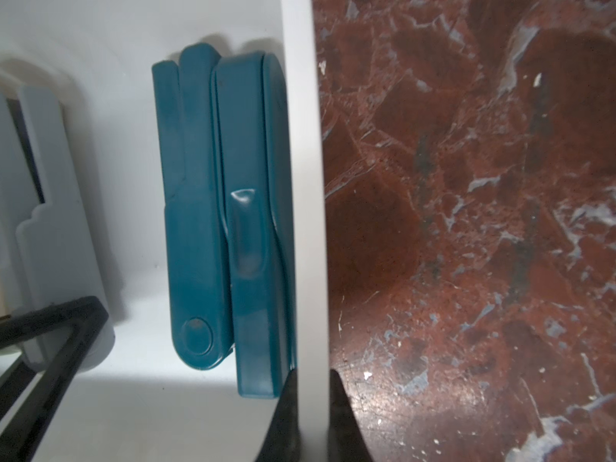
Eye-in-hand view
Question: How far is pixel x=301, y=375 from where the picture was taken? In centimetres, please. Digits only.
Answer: 6.6

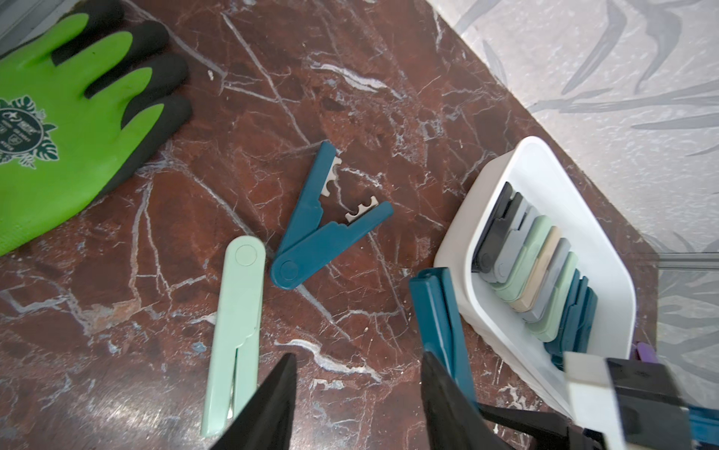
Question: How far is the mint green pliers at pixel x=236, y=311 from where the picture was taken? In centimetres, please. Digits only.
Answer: 20.2

